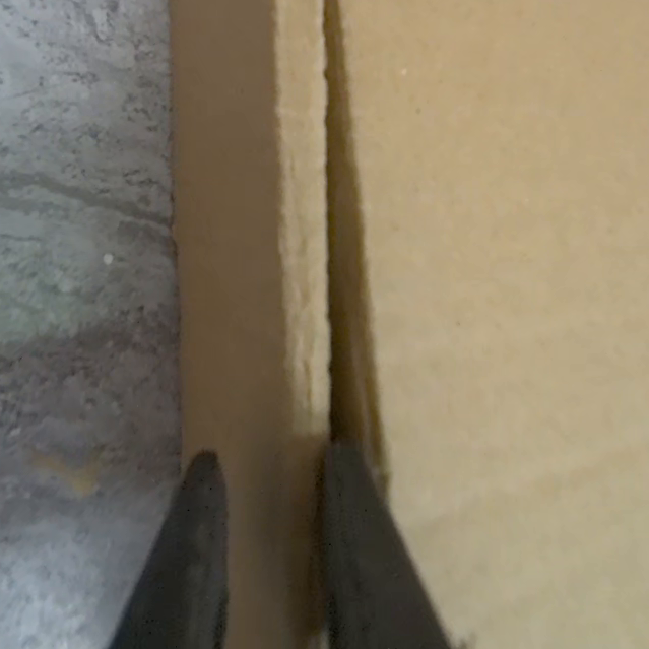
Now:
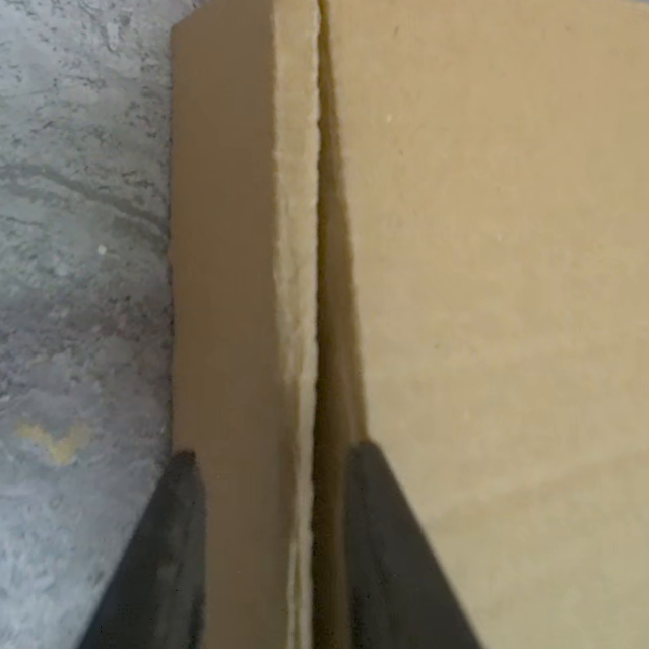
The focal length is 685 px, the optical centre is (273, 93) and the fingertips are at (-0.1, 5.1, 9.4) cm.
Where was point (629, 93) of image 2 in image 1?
out of view
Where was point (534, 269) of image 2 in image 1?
[566, 236]
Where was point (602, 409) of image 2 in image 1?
[639, 387]
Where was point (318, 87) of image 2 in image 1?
[324, 35]
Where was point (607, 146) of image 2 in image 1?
out of view
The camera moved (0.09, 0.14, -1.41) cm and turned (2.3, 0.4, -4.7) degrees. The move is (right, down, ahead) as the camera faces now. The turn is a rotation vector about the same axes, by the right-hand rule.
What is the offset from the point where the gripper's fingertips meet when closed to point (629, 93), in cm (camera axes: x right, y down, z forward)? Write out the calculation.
Match in image 1: out of view, so can't triangulate
Estimated depth ~ 16.8 cm
Right of the camera = (x - centre x) * depth / focal length = (629 - 273) * 16.8 / 685 = 8.7 cm
Down from the camera = (y - centre y) * depth / focal length = (93 - 93) * 16.8 / 685 = 0.0 cm
From the fingertips = (right, down, depth) - fingertips = (8.7, 0.0, 16.8) - (-0.1, 5.1, 9.4) = (8.8, -5.1, 7.4) cm
Between the fingers? no
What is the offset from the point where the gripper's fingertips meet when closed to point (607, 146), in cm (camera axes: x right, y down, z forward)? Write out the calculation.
Match in image 1: out of view, so can't triangulate
Estimated depth ~ 15.8 cm
Right of the camera = (x - centre x) * depth / focal length = (607 - 273) * 15.8 / 685 = 7.7 cm
Down from the camera = (y - centre y) * depth / focal length = (146 - 93) * 15.8 / 685 = 1.2 cm
From the fingertips = (right, down, depth) - fingertips = (7.7, 1.2, 15.8) - (-0.1, 5.1, 9.4) = (7.8, -3.9, 6.4) cm
Between the fingers? no
